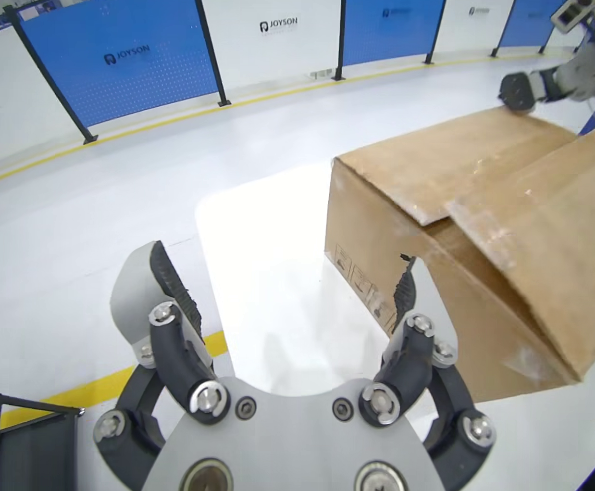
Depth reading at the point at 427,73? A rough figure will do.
I'd say 2.9 meters.
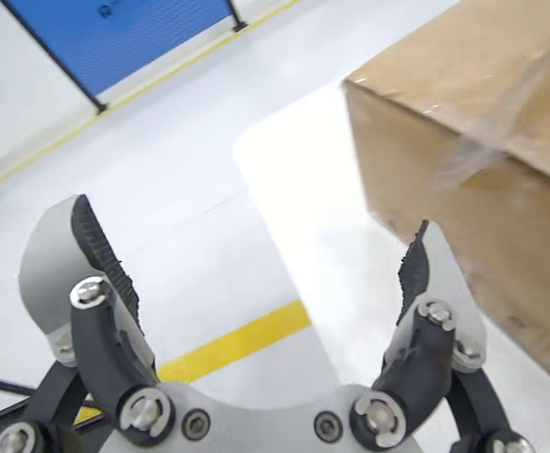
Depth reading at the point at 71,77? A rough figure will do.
I'd say 2.4 meters.
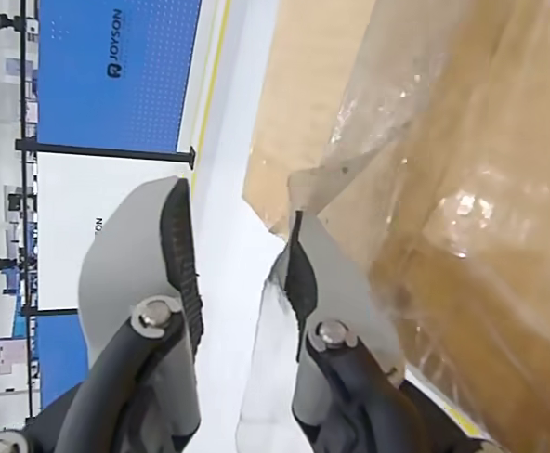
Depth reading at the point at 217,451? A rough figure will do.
I'd say 2.5 meters.
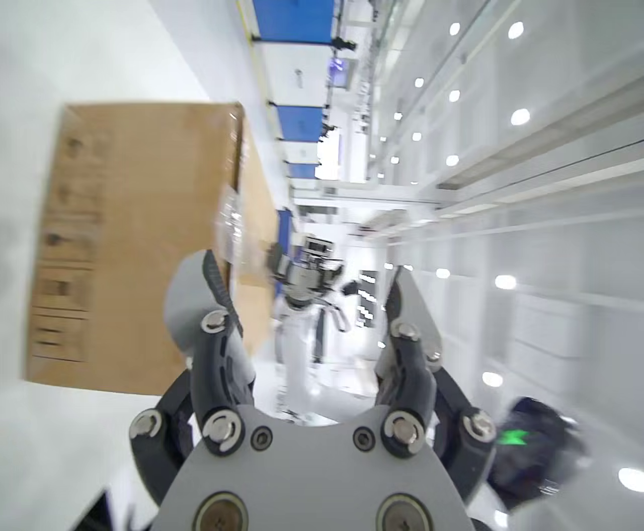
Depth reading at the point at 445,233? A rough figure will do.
I'd say 5.2 meters.
